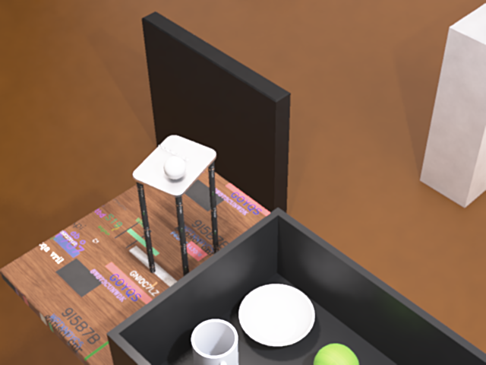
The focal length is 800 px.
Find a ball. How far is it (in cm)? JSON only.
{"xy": [175, 167], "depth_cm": 137.8}
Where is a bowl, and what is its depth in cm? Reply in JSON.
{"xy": [276, 315], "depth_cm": 151.3}
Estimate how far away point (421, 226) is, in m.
2.612
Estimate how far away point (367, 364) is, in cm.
143.7
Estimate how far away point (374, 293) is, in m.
1.372
